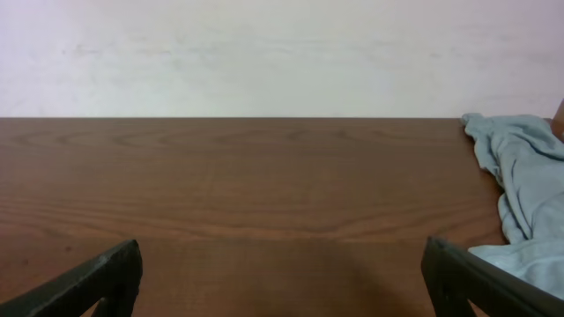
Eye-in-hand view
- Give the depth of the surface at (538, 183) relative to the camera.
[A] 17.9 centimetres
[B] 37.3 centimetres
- [B]
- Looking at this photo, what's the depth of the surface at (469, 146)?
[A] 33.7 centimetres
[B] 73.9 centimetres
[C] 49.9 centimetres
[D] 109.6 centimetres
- [C]
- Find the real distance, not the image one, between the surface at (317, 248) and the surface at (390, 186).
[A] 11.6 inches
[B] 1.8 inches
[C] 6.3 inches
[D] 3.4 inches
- [C]
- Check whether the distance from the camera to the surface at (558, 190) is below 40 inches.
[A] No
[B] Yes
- [B]
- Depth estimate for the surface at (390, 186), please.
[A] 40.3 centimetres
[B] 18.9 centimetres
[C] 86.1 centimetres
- [A]
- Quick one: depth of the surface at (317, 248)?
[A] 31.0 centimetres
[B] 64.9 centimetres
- [A]
